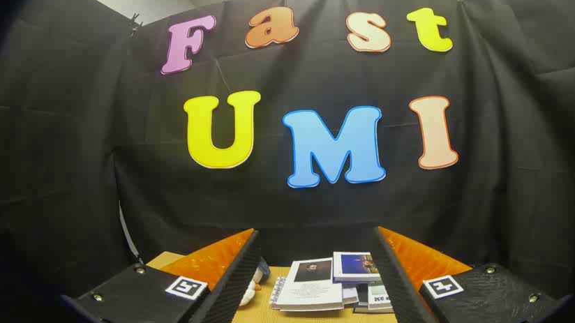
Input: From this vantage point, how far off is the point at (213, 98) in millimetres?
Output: approx. 875mm
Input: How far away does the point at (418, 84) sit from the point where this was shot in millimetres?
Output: approx. 726mm
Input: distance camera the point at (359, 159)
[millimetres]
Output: approx. 774mm
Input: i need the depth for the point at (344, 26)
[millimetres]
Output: approx. 779mm
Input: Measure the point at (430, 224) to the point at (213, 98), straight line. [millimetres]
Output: approx. 1045mm
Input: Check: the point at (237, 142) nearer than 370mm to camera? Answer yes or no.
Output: no
